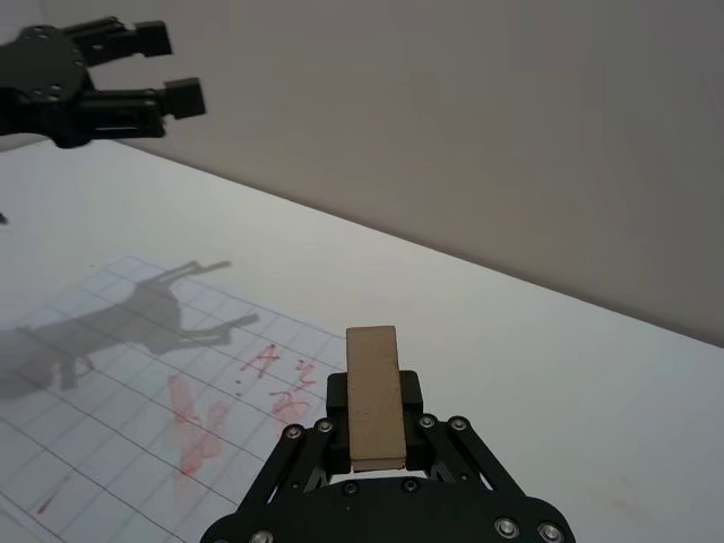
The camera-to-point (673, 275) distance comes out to 0.361 m.
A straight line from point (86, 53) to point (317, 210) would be 0.291 m long.
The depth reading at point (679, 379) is 0.338 m.
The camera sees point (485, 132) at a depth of 0.380 m.
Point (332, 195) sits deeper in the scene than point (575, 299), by 0.104 m.
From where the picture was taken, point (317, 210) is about 0.521 m away.
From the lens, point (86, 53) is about 0.258 m away.
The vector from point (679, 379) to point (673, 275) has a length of 0.084 m.
